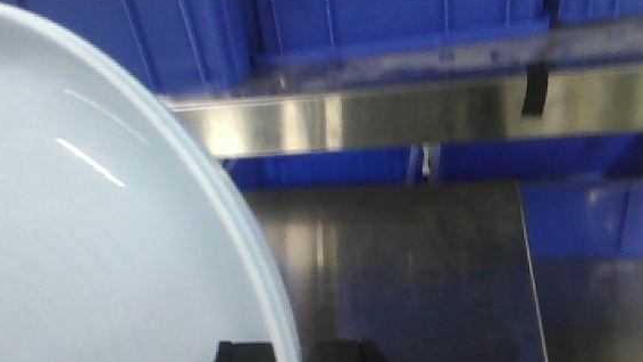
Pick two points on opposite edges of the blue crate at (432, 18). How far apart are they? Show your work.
Actual size ≈ 30.1 cm
Opposite edges: (260, 18), (543, 18)
Apparent size = 543 - 260 = 283 px
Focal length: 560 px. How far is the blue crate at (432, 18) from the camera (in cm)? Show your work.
Depth = focal length · actual size / apparent size = 560 · 30.1 / 283 = 59.6 cm
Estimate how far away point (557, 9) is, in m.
0.579
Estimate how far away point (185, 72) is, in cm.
60.9
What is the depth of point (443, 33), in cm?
60.4
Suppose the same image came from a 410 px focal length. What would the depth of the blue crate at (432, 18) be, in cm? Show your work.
Depth = focal length · actual size / apparent size = 410 · 30.1 / 283 = 43.6 cm
